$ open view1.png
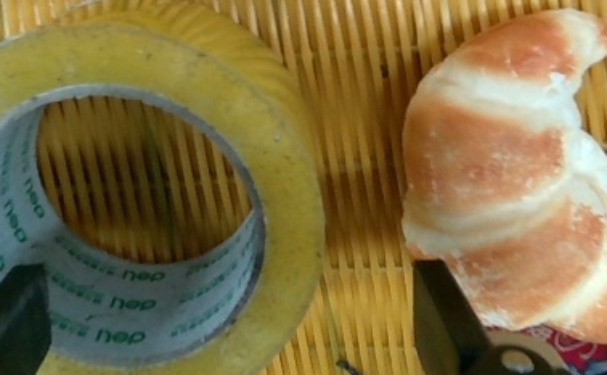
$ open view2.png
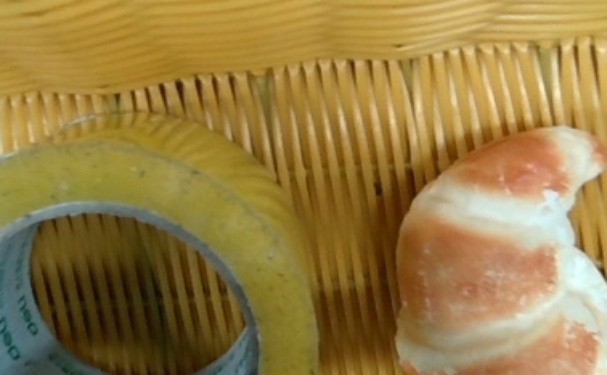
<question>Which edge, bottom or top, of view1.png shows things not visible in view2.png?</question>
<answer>Bottom</answer>
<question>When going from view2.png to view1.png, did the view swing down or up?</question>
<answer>Down</answer>
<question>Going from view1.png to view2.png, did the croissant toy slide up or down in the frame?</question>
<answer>Down</answer>
